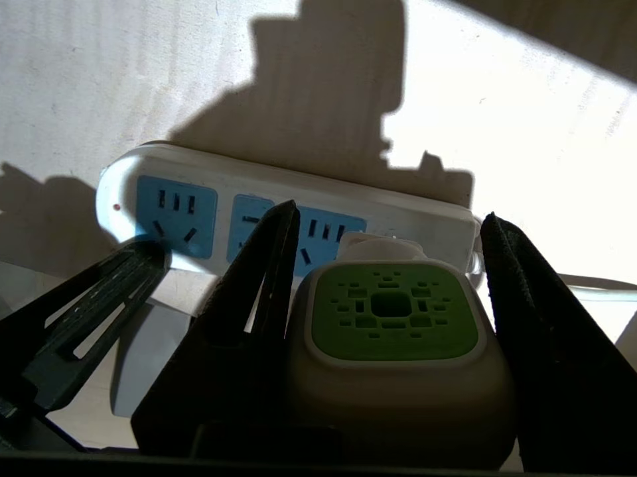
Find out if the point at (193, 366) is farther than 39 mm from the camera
Yes
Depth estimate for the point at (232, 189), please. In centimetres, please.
Somewhere near 19 cm.
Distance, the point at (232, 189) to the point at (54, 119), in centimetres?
Somewhere around 9 cm.
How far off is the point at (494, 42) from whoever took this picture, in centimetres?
The depth is 19 cm.
